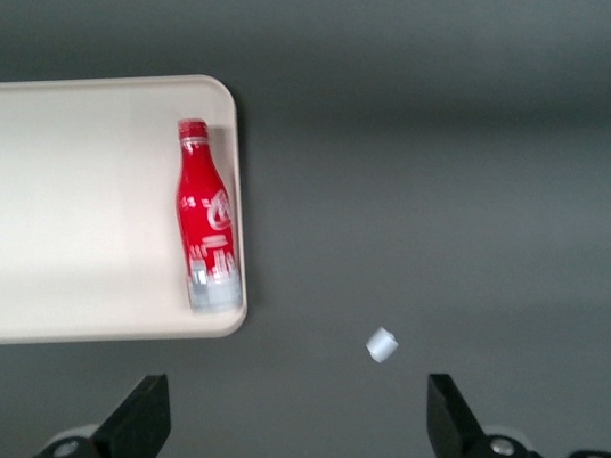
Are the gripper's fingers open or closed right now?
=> Open, spread wide apart
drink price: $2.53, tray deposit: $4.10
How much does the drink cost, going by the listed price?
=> The drink costs $2.53.
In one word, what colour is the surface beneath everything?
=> Grey
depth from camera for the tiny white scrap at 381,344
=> roughly 48.4 cm
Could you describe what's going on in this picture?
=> A red bottle with white lettering and a silvery base lies in a pale tray on a plain grey surface. A small white object sits by itself to the right of the tray. Two dark gripper fingers reach in from the bottom edge.
